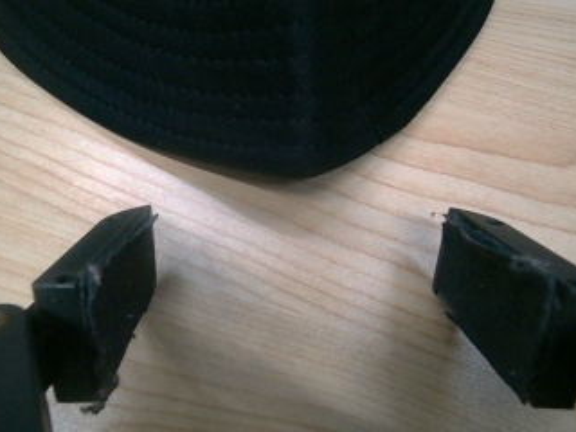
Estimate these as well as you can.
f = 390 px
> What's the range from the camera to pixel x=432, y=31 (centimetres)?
It's about 14.4 cm away.
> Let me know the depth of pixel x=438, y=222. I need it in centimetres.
About 11.8 cm.
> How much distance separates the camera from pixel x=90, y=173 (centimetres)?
Somewhere near 11.8 cm.
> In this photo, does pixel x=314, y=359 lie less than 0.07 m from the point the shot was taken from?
No.
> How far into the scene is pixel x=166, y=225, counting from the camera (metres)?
0.111 m, roughly.
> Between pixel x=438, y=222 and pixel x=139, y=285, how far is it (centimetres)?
Around 8.5 cm.
